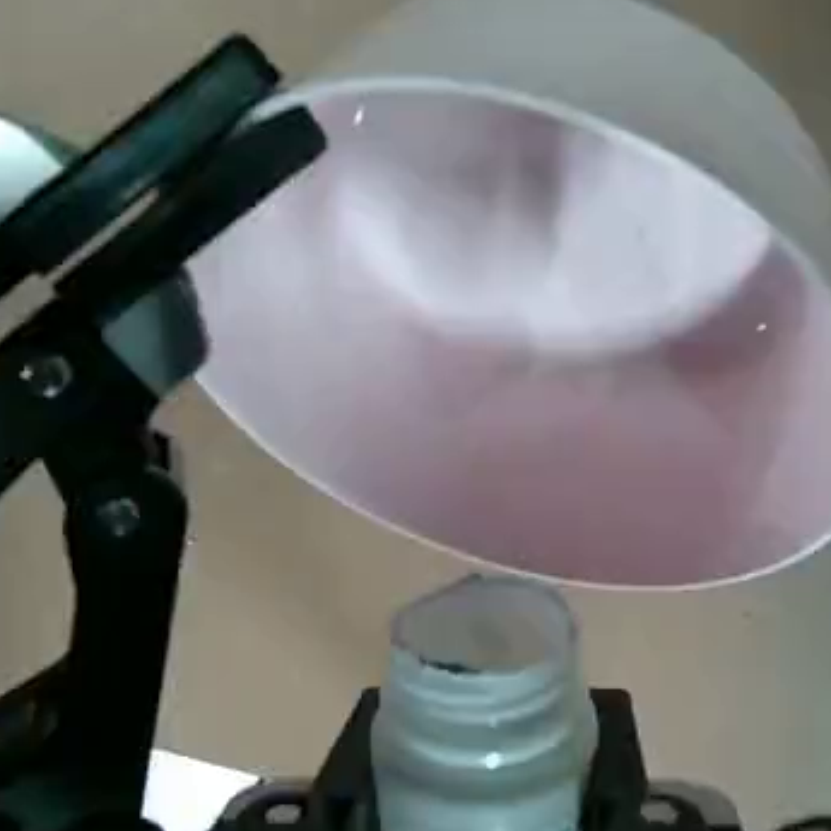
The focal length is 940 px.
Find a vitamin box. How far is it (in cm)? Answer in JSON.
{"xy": [478, 793], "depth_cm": 12.0}
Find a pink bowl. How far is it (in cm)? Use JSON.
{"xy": [569, 396], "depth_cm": 20.4}
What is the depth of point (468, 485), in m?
0.203
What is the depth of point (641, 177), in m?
0.176
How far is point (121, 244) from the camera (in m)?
0.114
